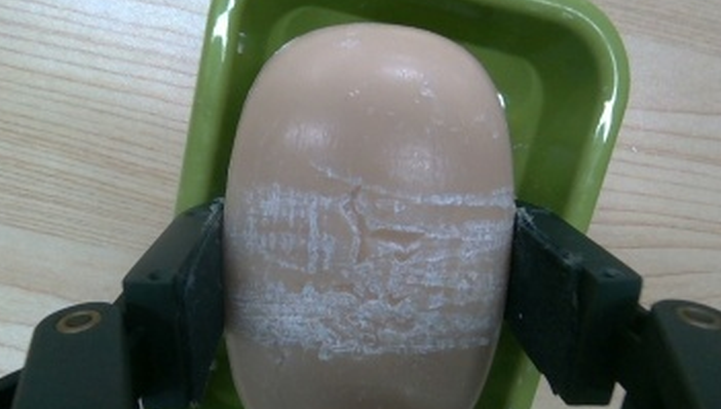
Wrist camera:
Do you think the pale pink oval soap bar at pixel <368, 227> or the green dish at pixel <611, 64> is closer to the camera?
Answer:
pale pink oval soap bar
